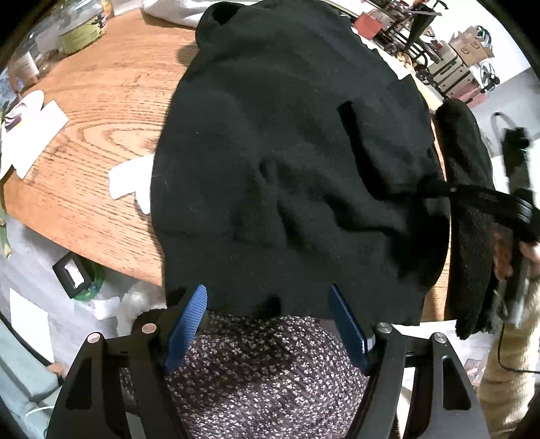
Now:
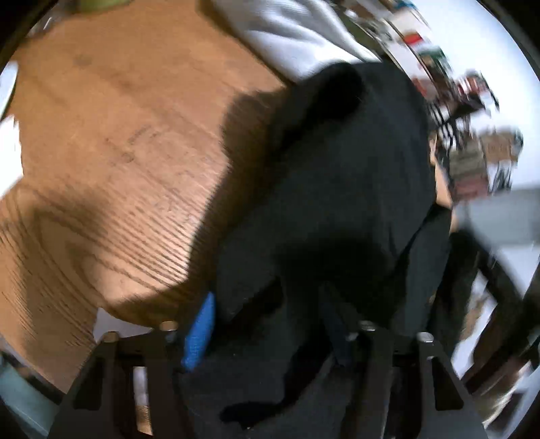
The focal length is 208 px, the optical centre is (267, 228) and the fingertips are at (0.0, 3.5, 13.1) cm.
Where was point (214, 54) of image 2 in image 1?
[169, 37]
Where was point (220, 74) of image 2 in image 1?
[176, 42]
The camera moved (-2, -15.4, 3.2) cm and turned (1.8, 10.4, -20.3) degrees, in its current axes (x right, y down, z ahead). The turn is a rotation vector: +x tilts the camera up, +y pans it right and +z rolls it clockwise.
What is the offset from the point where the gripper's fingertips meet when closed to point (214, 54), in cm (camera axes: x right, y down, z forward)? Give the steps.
In image 1: (169, 37)
Lens distortion: too large to triangulate
Depth by eye ≈ 13.6 cm
Right of the camera ≈ -4.9 cm
Down from the camera ≈ -15.9 cm
Offset = (right, down, depth) − fingertips = (-4.9, -15.9, 13.6) − (0.0, 3.5, 13.1) = (-4.9, -19.4, 0.5) cm
Would closing now pinch that exact spot? no
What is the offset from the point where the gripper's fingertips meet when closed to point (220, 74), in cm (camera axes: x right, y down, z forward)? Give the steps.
In image 1: (176, 42)
Lens distortion: too large to triangulate
Depth by eye ≈ 13.8 cm
Right of the camera ≈ -3.9 cm
Down from the camera ≈ -13.2 cm
Offset = (right, down, depth) − fingertips = (-3.9, -13.2, 13.8) − (0.0, 3.5, 13.1) = (-3.9, -16.7, 0.7) cm
Would closing now pinch that exact spot? no
